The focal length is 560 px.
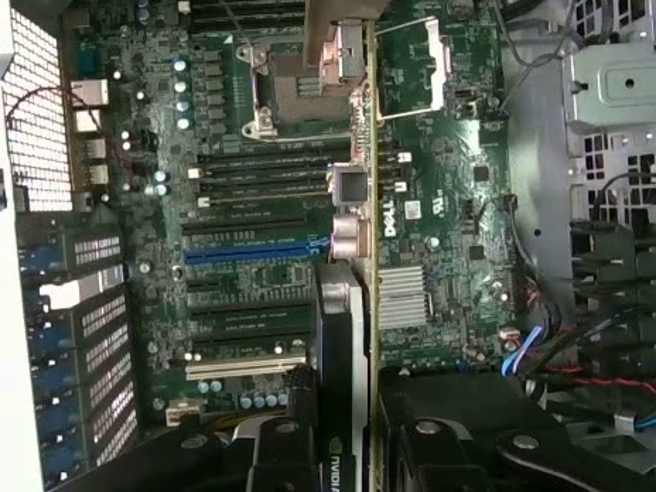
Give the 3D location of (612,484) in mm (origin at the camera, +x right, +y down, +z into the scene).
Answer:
(45, 38, 90)

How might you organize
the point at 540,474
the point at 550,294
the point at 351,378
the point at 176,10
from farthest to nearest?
the point at 550,294, the point at 176,10, the point at 351,378, the point at 540,474

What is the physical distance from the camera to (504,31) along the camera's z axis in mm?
393

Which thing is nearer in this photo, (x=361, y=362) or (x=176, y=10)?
(x=361, y=362)

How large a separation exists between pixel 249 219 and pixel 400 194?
0.11 meters

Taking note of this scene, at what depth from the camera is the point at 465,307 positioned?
422 millimetres

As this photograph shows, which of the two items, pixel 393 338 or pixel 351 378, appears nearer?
pixel 351 378

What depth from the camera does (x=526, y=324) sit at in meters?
0.43

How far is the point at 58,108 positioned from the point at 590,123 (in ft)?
1.09

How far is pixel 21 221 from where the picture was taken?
260 millimetres

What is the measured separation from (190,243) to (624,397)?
1.023 ft

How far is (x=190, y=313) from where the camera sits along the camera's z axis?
0.41 m

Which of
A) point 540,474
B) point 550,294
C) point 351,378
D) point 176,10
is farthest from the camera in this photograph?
point 550,294

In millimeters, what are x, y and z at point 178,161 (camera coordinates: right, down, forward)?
(-108, -61, 398)

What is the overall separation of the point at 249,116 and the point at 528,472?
0.34 metres

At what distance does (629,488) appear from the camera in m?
0.09

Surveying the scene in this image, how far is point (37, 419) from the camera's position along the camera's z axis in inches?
10.28

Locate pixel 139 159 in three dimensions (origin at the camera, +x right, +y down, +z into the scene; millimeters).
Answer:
(-136, -63, 394)

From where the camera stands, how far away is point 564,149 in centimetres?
43.4

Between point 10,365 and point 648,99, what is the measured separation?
382mm

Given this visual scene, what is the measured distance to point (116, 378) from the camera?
0.36 metres

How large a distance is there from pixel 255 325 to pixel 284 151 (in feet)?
0.42

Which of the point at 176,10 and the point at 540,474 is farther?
the point at 176,10
